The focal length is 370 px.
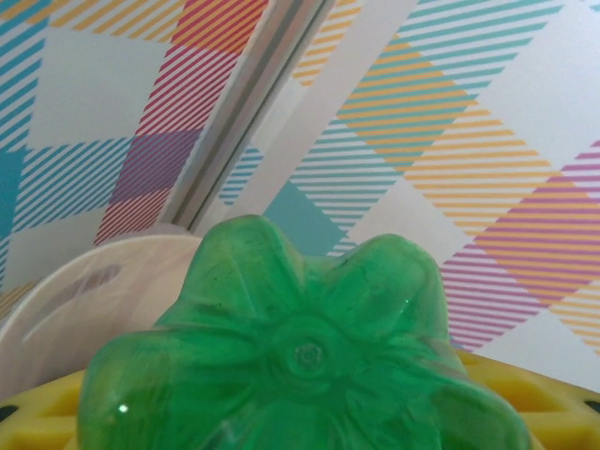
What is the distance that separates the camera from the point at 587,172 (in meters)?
0.283

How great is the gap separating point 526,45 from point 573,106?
0.190 feet

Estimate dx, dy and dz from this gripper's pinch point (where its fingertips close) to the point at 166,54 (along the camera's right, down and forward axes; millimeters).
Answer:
(-96, -162, 178)

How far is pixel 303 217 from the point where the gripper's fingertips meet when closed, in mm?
325

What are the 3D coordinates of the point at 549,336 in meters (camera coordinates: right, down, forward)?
(0.233, 0.100, 0.332)

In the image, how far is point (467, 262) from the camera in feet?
1.136

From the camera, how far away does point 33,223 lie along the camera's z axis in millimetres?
299

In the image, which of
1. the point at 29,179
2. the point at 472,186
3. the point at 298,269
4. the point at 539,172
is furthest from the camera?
the point at 472,186

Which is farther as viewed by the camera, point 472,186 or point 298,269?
point 472,186

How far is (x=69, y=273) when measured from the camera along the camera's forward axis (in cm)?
25.1

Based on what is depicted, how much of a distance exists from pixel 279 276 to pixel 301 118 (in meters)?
0.330

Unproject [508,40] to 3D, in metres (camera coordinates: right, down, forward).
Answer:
(0.164, -0.142, 0.280)

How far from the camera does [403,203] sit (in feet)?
1.171

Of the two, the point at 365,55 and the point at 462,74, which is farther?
the point at 365,55

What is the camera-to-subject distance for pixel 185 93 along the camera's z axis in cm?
32.2

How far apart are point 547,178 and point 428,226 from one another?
10.3cm

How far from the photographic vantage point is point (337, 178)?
1.246 ft

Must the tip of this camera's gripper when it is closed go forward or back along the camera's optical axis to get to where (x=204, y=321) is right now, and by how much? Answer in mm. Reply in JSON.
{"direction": "back", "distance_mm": 27}

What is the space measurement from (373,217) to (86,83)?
0.269 meters

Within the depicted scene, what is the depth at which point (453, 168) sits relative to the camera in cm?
32.6

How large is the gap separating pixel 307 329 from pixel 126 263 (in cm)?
27.8

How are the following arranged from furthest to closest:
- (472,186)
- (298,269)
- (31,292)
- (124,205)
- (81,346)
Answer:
1. (124,205)
2. (81,346)
3. (472,186)
4. (31,292)
5. (298,269)

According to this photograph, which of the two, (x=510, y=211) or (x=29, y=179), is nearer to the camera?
(x=29, y=179)

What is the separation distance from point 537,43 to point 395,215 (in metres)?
0.176

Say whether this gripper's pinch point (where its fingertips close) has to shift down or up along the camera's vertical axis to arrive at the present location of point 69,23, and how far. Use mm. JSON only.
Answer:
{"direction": "up", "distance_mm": 147}

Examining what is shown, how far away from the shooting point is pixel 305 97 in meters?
0.368

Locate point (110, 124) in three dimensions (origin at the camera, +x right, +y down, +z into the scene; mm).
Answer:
(-142, -78, 281)
